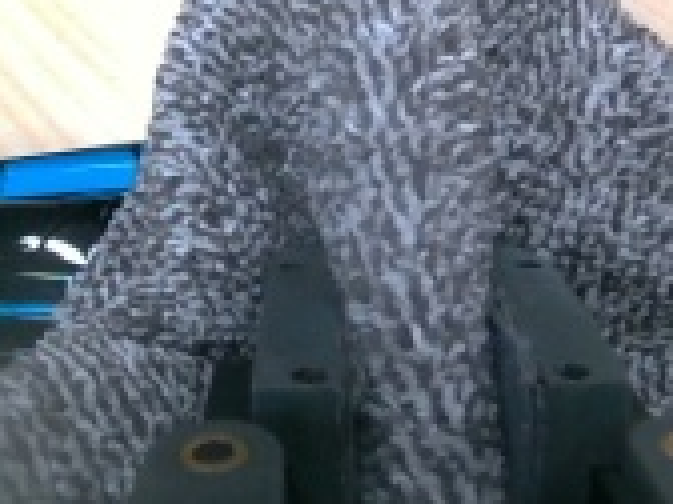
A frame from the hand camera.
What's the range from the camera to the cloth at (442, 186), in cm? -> 8.6 centimetres
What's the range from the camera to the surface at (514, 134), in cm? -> 10.9 centimetres
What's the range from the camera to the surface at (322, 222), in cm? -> 8.8 centimetres
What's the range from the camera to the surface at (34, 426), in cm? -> 8.1 centimetres
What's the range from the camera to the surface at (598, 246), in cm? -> 10.3 centimetres
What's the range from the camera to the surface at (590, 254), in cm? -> 10.3 centimetres
